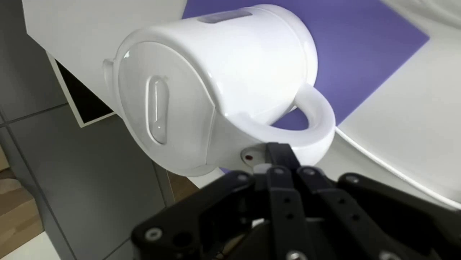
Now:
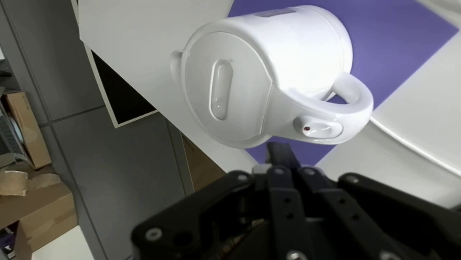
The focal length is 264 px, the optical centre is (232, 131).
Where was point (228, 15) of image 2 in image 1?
[182, 15]
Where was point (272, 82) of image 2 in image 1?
[215, 107]
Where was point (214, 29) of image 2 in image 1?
[145, 38]
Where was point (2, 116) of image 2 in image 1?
out of view
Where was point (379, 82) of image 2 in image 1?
[345, 93]
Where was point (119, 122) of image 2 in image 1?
[84, 121]
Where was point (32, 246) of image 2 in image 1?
out of view
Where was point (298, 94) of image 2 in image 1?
[246, 120]
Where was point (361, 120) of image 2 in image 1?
[320, 150]
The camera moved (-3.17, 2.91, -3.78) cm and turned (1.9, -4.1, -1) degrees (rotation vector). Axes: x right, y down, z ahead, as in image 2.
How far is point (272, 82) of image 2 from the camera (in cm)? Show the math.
In image 1: (215, 107)
Lens distortion: small
Corrected for the turn = (215, 107) rotated by (-1.9, 4.1, 1) degrees = (234, 116)
Shift in x = 234 - 272 = -38 px
Pixels from centre = 234 - 232 = 2 px
Depth = (focal length * move right - pixels from centre * move ahead) / shift = (264 * (-3.17) - 2 * (-3.78)) / (-38) = (-836.88 - (-7.56)) / (-38) = -829.32 / (-38) = 21.8 cm
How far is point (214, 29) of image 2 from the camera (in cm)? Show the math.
In image 1: (145, 38)
Lens distortion: small
Corrected for the turn = (145, 38) rotated by (-1.9, 4.1, 1) degrees = (168, 48)
Shift in x = 168 - 214 = -46 px
Pixels from centre = 168 - 232 = -64 px
Depth = (focal length * move right - pixels from centre * move ahead) / shift = (264 * (-3.17) - (-64) * (-3.78)) / (-46) = (-836.88 - 241.92) / (-46) = -1078.8 / (-46) = 23.5 cm
